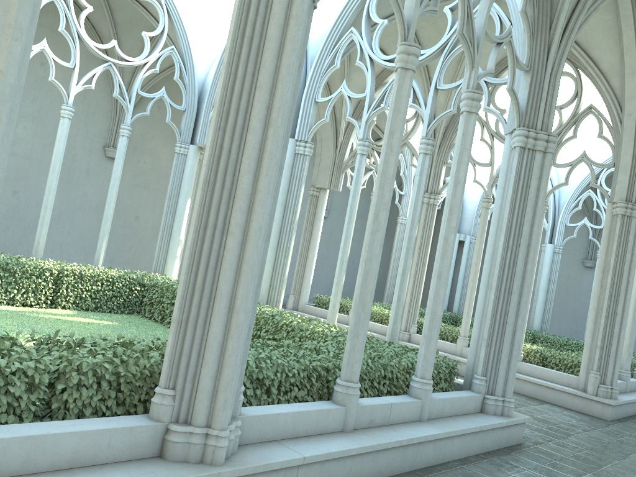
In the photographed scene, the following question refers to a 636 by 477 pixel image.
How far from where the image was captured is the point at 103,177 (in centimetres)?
1613

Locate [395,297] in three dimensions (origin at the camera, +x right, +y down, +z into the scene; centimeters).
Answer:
(119, 91, 845)

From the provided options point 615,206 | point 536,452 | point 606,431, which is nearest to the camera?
point 536,452

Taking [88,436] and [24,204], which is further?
[24,204]

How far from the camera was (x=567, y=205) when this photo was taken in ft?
64.9

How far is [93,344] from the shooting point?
438 cm

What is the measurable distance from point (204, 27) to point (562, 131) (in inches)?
379

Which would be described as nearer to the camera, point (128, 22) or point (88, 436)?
point (88, 436)

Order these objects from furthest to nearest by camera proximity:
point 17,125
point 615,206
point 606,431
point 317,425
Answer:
point 17,125 > point 615,206 > point 606,431 > point 317,425

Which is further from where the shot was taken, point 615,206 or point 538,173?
point 615,206

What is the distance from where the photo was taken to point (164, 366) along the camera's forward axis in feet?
12.4

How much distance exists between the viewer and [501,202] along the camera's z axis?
7453 mm

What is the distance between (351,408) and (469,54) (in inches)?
160

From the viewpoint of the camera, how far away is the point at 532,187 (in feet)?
23.6

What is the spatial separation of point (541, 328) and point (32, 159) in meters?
17.2

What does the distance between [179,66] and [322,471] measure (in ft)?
35.7

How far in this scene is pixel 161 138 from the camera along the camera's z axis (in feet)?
56.9

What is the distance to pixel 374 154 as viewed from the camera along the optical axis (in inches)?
605

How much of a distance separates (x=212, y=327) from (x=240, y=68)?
181cm

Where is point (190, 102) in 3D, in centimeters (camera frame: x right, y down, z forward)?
(-305, -325, 1315)

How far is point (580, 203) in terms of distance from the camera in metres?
19.6

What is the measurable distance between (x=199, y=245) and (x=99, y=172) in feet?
44.5

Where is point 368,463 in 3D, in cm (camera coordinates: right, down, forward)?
(45, 200, 490)
